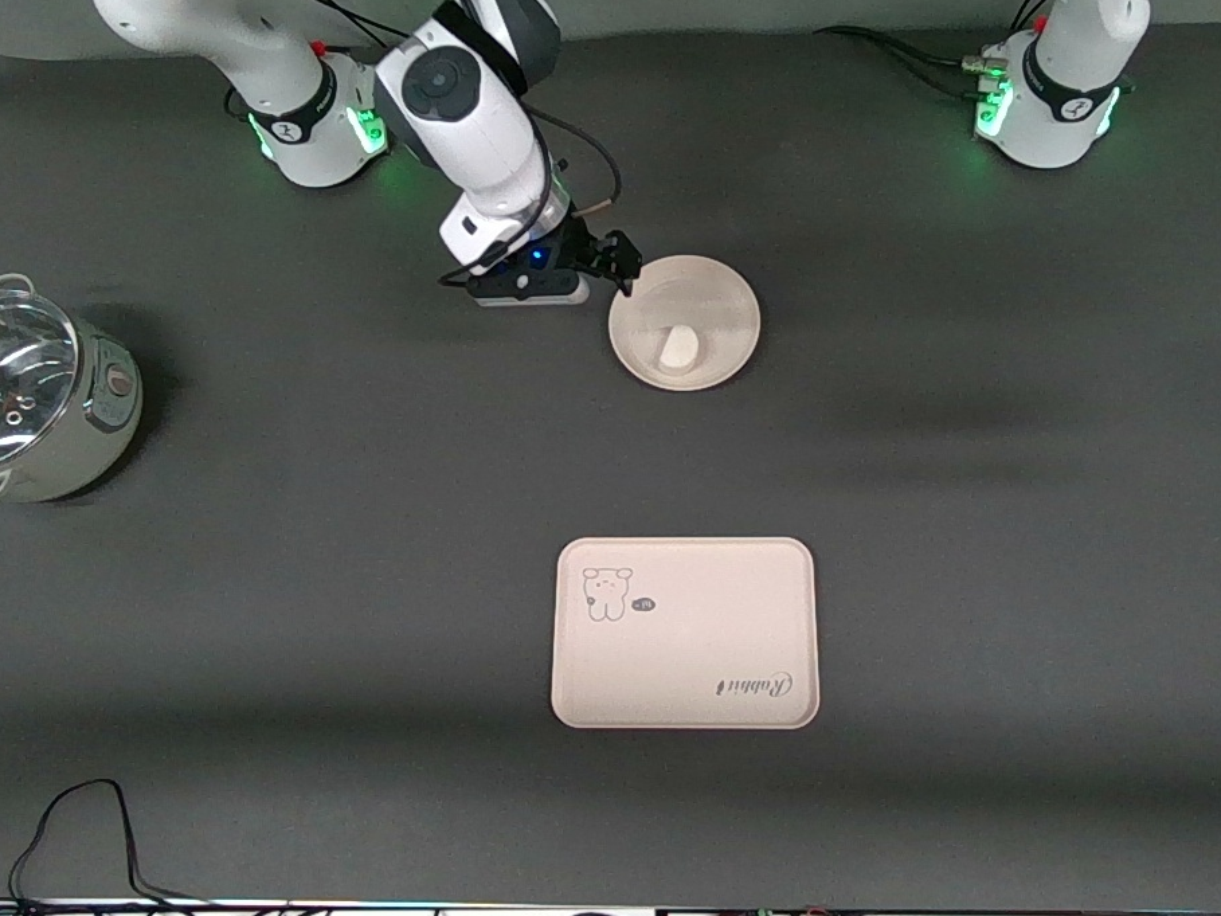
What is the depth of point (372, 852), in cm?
96.0
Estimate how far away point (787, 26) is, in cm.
133.0
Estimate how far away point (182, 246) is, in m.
1.245
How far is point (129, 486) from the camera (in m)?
1.123
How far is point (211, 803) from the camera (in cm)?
98.1
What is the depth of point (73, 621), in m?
1.065
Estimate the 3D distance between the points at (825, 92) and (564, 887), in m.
1.100
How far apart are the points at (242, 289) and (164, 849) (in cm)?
70.6
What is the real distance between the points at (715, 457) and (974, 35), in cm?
77.4
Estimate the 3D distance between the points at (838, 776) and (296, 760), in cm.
61.1
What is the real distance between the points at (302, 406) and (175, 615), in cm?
29.6
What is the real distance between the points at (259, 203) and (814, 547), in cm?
92.2
